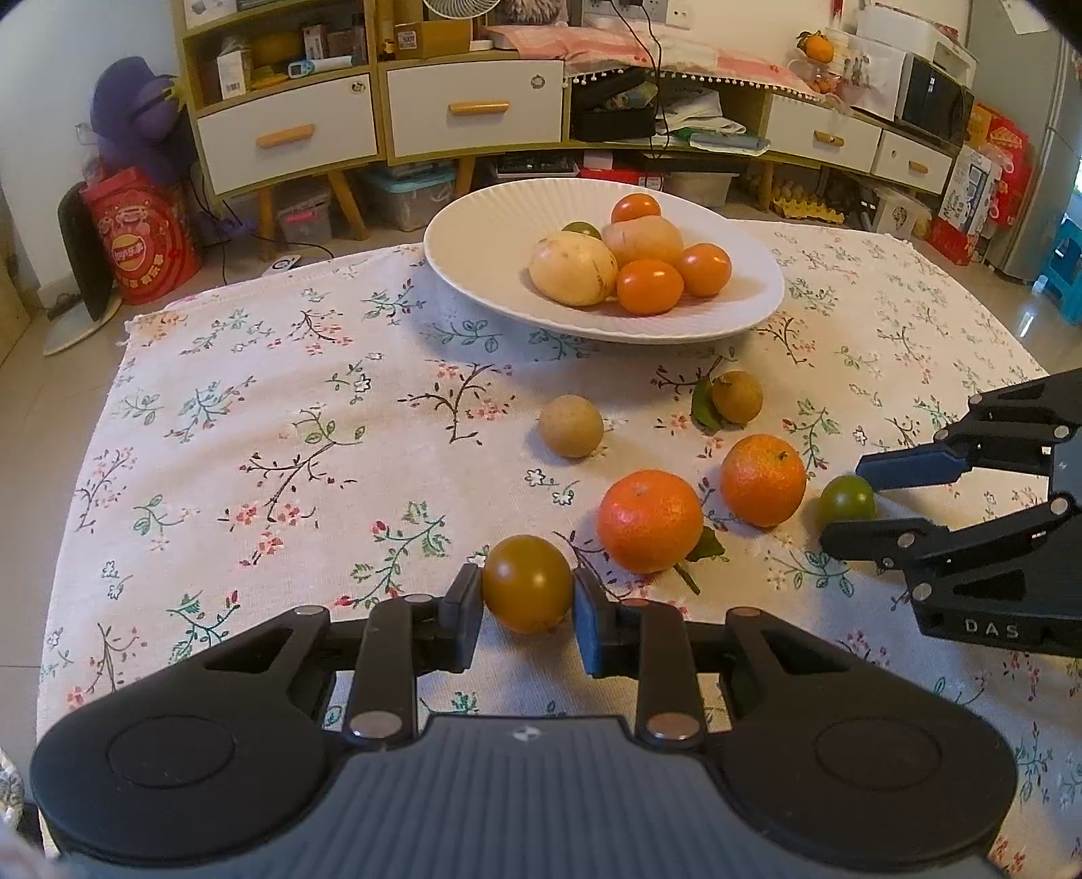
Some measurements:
Suppose a calibration error shifted a marker from the small tan fruit @ column 569, row 425 to the brownish-yellow round fruit @ column 734, row 392. In which direction is the shift, right or left? Answer in JSON.
=> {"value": "right"}
If a cord tied at the lens exactly reached the brownish-orange tomato @ column 636, row 205, would it be too short for the green tomato @ column 847, row 499? Answer in JSON.
=> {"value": "no"}
Printed on a clear overhead transparency and flipped over, which side of the green tomato @ column 847, row 499 would the brownish-orange tomato @ column 636, row 205 show up on, right or left? Answer in JSON.
=> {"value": "right"}
Told to pick the object farther right in the photo, which should the robot choose: the green tomato @ column 847, row 499 or the brownish-orange tomato @ column 636, row 205? Answer in JSON.
=> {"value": "the green tomato"}
